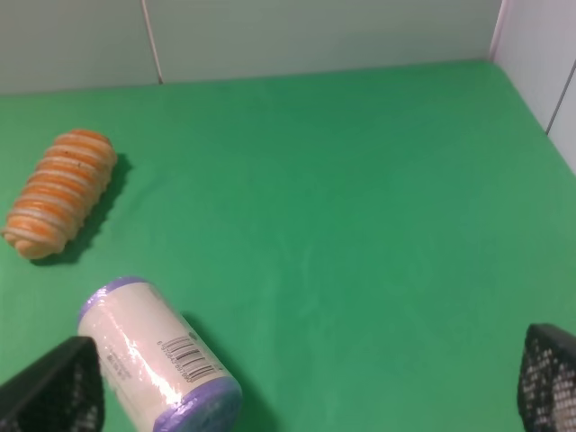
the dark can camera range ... dark can not visible
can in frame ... yes
